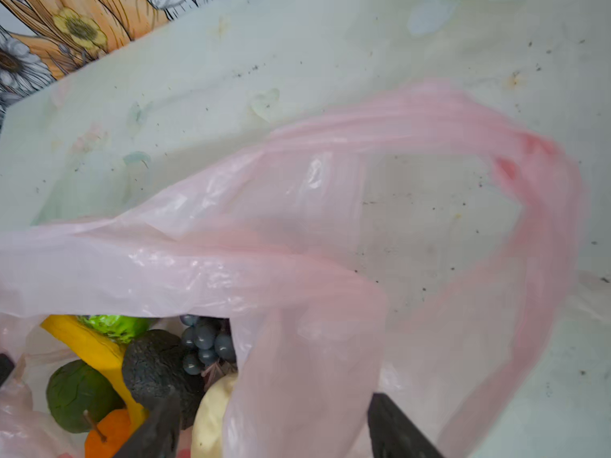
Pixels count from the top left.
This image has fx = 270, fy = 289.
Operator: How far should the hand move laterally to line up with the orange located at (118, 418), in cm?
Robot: left by 13.4
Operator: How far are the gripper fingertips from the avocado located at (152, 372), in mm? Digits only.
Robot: 150
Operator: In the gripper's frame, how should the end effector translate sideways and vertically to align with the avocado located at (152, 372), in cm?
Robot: left by 9.2, down by 8.1
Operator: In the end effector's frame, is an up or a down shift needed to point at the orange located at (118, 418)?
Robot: down
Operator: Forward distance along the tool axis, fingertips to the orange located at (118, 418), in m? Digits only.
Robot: 0.089
